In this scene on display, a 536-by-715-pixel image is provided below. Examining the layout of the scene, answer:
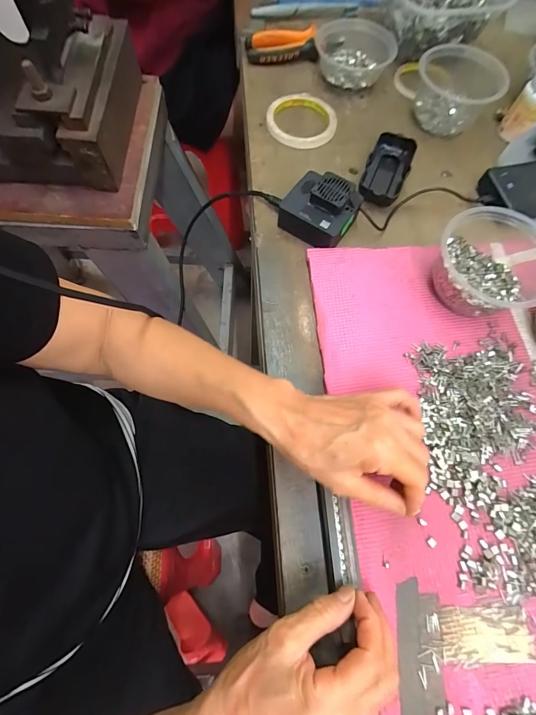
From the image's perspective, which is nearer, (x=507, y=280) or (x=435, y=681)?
(x=435, y=681)

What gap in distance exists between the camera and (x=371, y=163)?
442mm

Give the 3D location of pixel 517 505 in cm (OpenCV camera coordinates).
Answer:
(22.3, 13.2, 30.6)

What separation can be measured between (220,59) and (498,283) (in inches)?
30.89

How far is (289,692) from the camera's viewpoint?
8.21 inches

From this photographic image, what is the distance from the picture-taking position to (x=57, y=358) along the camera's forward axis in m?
0.283

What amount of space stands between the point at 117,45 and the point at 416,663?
0.743m

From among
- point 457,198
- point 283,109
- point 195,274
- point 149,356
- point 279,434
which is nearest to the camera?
point 279,434

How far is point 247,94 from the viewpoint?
19.96 inches

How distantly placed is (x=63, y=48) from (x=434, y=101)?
489mm

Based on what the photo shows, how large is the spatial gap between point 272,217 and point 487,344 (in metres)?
0.285

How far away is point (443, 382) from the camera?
344mm

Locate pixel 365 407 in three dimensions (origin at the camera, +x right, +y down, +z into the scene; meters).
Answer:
(0.074, 0.038, 0.259)

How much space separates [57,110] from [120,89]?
11.6 cm

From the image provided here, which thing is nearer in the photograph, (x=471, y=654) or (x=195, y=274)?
(x=471, y=654)

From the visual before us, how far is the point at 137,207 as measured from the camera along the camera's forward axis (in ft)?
1.572

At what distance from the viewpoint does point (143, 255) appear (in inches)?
20.96

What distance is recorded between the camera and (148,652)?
17.06 inches

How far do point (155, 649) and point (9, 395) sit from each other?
41.1 centimetres

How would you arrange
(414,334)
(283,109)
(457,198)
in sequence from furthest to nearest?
(283,109) → (457,198) → (414,334)

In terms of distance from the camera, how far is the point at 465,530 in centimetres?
29.9

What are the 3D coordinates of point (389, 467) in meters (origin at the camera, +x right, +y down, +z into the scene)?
(0.085, 0.077, 0.239)

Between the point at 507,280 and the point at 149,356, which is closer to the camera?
the point at 149,356
